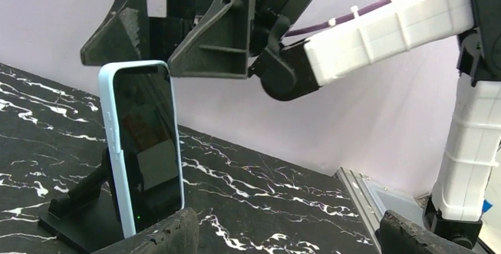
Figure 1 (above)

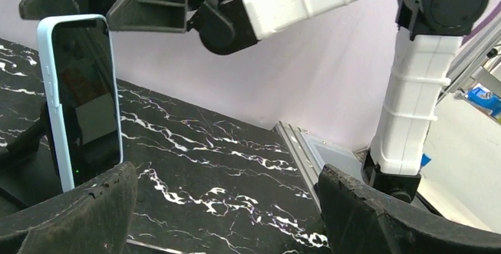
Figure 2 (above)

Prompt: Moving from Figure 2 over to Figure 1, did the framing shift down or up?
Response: up

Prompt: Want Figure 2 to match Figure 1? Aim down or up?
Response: up

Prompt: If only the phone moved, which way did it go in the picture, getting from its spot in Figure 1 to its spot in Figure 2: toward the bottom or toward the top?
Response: toward the top

